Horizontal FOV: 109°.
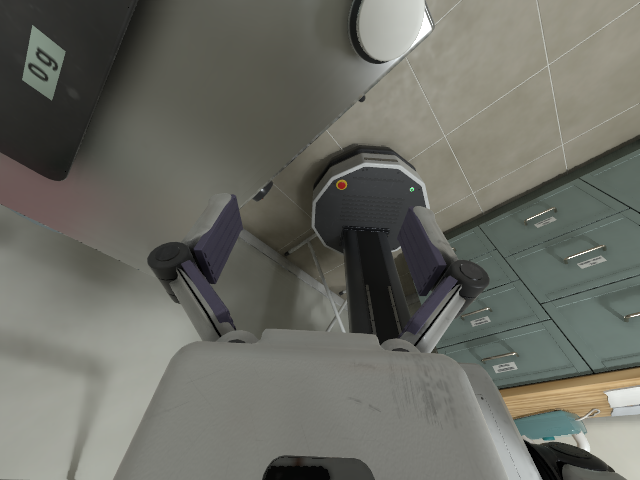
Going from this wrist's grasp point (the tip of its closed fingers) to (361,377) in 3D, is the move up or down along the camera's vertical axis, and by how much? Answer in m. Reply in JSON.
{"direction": "down", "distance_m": 0.044}

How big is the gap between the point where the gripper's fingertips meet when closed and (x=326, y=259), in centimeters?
154.2

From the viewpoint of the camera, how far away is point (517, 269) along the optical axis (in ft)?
3.417

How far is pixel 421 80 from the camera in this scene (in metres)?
0.934

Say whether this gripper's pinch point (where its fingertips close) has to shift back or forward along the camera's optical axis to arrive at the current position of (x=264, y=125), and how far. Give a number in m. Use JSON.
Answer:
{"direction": "forward", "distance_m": 0.137}

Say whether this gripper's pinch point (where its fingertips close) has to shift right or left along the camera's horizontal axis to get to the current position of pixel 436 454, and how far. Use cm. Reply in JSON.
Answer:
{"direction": "right", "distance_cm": 2.0}

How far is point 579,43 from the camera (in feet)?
2.782

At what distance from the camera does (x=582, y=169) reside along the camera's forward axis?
115.4 cm

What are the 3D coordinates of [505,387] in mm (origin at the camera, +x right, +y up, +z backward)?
(693, -551, -850)

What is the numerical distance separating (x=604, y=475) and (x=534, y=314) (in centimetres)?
68.9

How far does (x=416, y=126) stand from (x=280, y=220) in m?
0.890

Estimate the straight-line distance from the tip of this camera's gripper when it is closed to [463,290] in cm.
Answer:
8.0

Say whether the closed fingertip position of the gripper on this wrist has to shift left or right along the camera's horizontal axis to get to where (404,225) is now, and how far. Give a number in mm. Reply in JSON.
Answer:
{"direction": "right", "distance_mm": 48}

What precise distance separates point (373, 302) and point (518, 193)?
1.129m

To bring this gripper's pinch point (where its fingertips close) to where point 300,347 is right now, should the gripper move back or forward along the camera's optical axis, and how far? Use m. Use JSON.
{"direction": "back", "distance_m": 0.080}

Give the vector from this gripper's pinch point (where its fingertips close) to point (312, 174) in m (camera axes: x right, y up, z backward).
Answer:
(-0.041, 0.338, -1.087)

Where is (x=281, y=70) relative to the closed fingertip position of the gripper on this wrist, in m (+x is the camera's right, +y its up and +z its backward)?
(-0.041, 0.162, -0.101)

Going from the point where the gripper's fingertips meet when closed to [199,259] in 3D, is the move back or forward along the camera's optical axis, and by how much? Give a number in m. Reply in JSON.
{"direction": "back", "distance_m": 0.038}

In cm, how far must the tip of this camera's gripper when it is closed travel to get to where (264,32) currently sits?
20.8

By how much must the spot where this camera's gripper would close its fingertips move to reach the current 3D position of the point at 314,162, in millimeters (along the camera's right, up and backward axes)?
(-30, 387, -1042)
